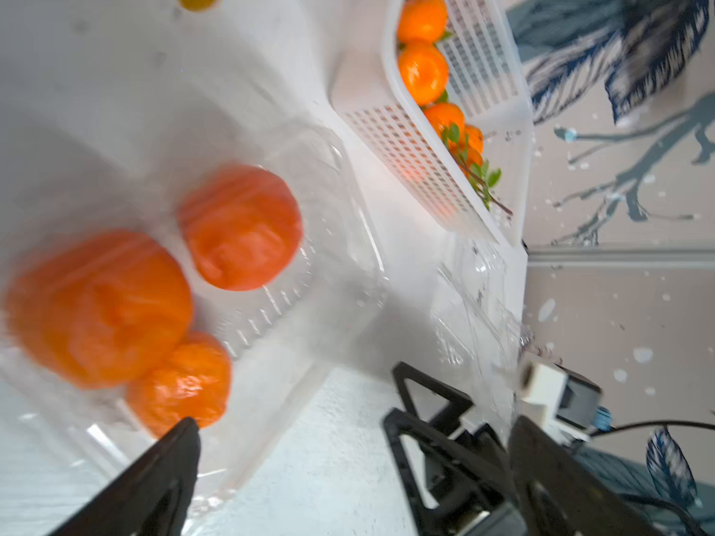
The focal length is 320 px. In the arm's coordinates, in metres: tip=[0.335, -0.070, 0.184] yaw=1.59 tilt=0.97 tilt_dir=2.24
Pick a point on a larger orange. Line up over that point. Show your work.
Larger orange: at (96, 306)
Where the gripper would land: (180, 356)
Offset right in the image ≈ -0.041 m
Offset up in the image ≈ 0.031 m
Image right, in the arm's axes = (cos(yaw), sin(yaw)) = (cos(1.59), sin(1.59)) = (-0.019, 1.000)
Image up, in the arm's axes = (-sin(yaw), cos(yaw)) = (-1.000, -0.019)
Move = offset right × image right + offset up × image up = -0.041 × (-0.019, 1.000) + 0.031 × (-1.000, -0.019) = (-0.030, -0.042) m
Goal = tip + move = (0.335, -0.070) + (-0.030, -0.042) = (0.305, -0.112) m
Length of the move = √((-0.030)² + (-0.042)²) = 0.052 m
Lined up before moving (within 0.02 m)? 0.052 ≥ 0.02, so no
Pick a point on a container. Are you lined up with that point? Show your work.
Container: at (371, 100)
Where the gripper would land: (180, 356)
Offset right in the image ≈ 0.141 m
Offset up in the image ≈ 0.182 m
Image right, in the arm's axes = (cos(yaw), sin(yaw)) = (cos(1.59), sin(1.59)) = (-0.019, 1.000)
Image up, in the arm's axes = (-sin(yaw), cos(yaw)) = (-1.000, -0.019)
Move = offset right × image right + offset up × image up = 0.141 × (-0.019, 1.000) + 0.182 × (-1.000, -0.019) = (-0.185, 0.138) m
Goal = tip + move = (0.335, -0.070) + (-0.185, 0.138) = (0.150, 0.068) m
Length of the move = √((-0.185)² + 0.138²) = 0.231 m
Lined up (within 0.02 m)? 0.231 ≥ 0.02, so no
